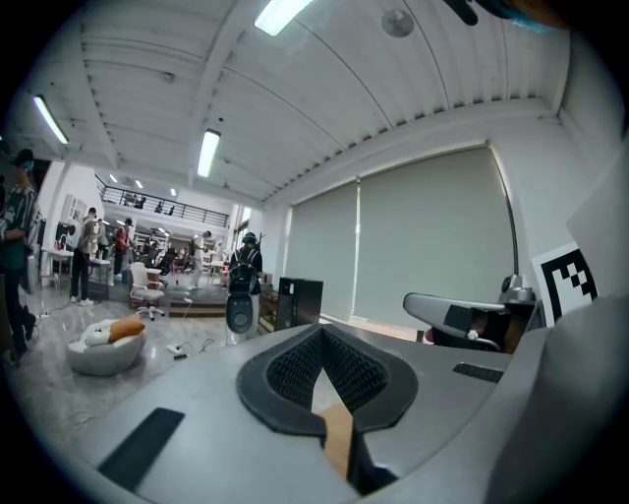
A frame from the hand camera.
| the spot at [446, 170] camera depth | 118 cm |
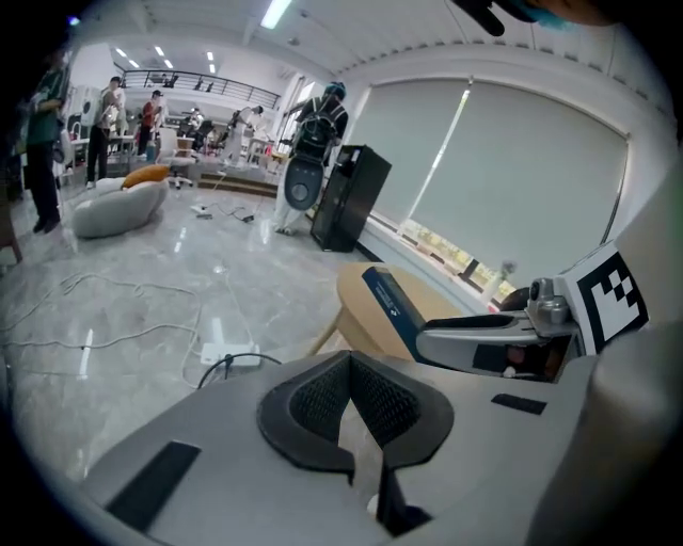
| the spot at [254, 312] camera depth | 71 cm |
